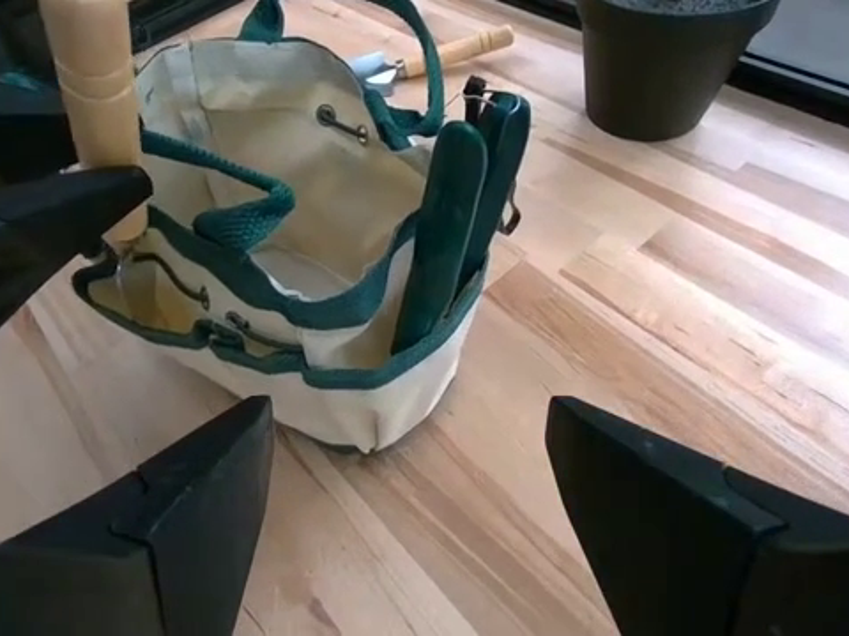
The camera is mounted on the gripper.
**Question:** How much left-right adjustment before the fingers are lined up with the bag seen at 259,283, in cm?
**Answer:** 4.7 centimetres to the left.

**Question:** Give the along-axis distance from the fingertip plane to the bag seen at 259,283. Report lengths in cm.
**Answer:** About 9.0 centimetres.

